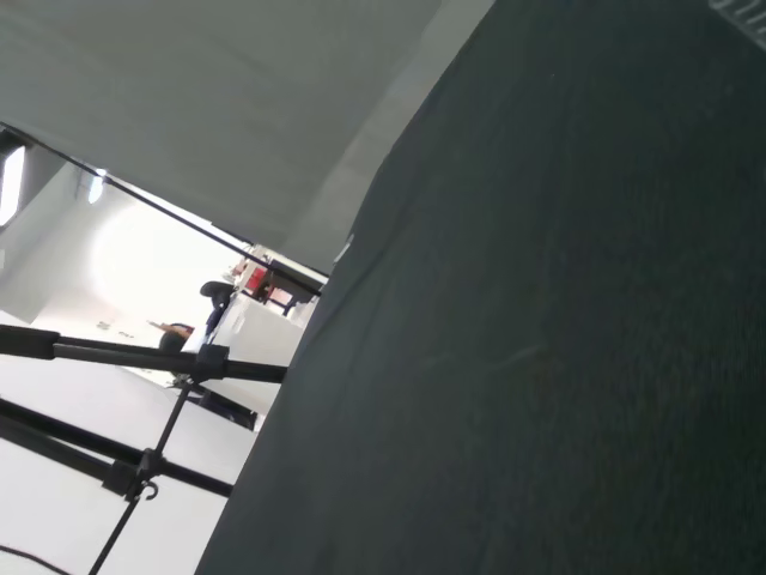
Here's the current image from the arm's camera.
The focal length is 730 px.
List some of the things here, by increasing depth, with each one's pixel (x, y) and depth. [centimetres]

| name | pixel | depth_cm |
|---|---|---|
| black tripod | [126, 471] | 82.9 |
| gray fabric backdrop | [237, 114] | 179.4 |
| white desk | [254, 333] | 265.0 |

